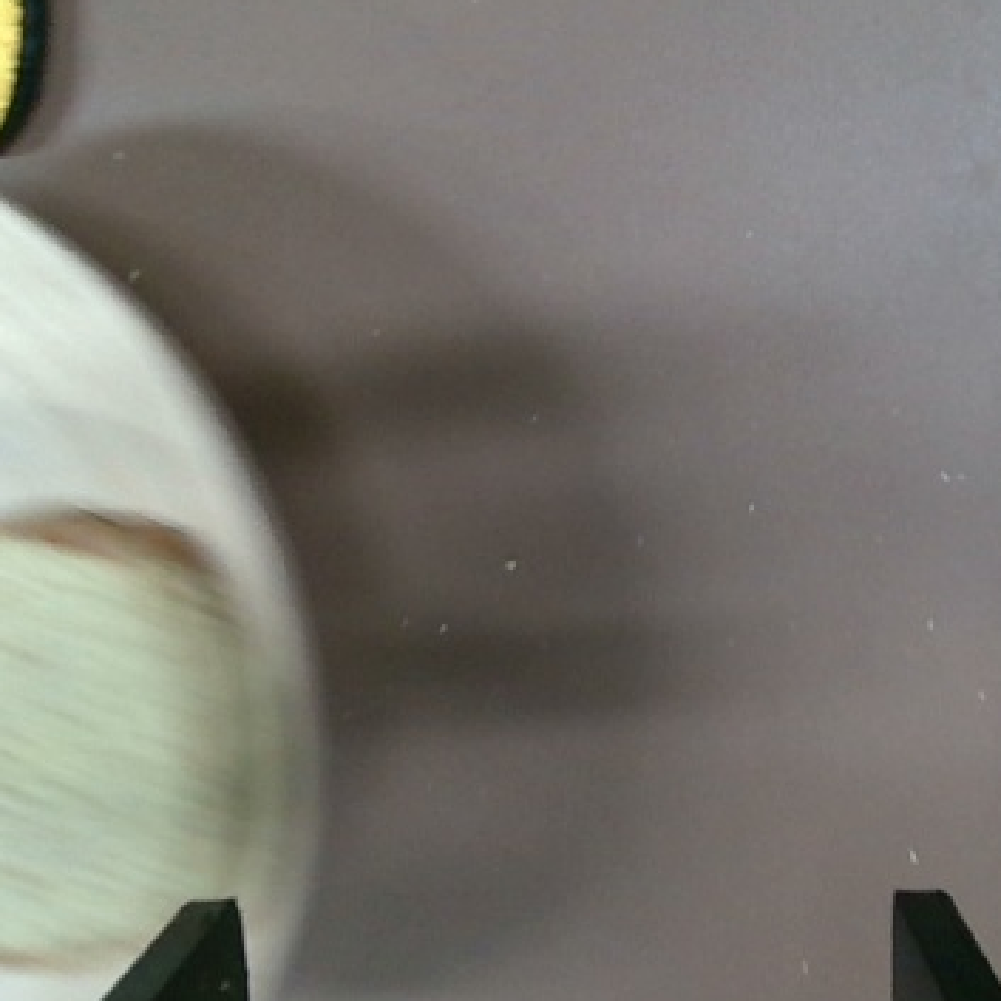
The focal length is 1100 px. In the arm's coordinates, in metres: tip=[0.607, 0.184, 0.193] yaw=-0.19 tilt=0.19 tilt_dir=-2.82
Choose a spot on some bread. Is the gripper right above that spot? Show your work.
Bread: pixel (7, 707)
Spot straight below the gripper: (699, 578)
Offset right in the picture: about -0.191 m
Offset up in the picture: about -0.023 m
Picture right, in the arm's axes = (cos(yaw), sin(yaw)) = (cos(-0.19), sin(-0.19)) = (0.982, -0.189)
Picture up, in the arm's axes = (-sin(yaw), cos(yaw)) = (0.189, 0.982)
Move = offset right * picture right + offset up * picture up = -0.191 * (0.982, -0.189) + (-0.023) * (0.189, 0.982) = (-0.192, 0.014) m
New position = tip + move = (0.607, 0.184) + (-0.192, 0.014) = (0.415, 0.198) m
Distance to move = sqrt((-0.192)^2 + 0.014^2) = 0.193 m
Lined up (within 0.02 m)? 0.193 >= 0.02, so no
